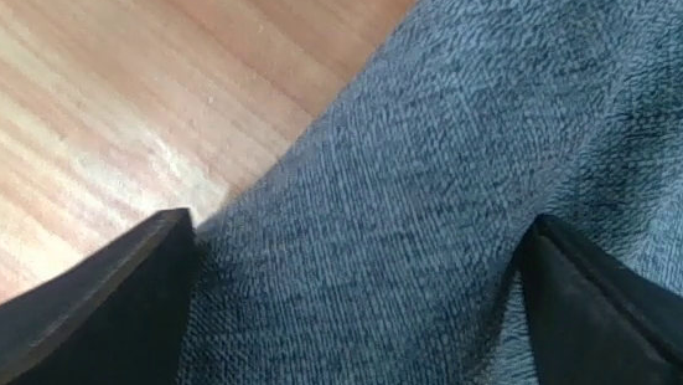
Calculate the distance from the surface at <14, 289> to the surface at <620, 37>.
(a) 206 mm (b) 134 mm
(b)
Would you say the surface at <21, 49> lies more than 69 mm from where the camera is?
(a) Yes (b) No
(a)
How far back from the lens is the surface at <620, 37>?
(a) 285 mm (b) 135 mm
(b)
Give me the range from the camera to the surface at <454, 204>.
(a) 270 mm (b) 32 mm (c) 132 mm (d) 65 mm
(c)
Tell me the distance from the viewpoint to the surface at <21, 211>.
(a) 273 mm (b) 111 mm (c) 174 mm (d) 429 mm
(c)
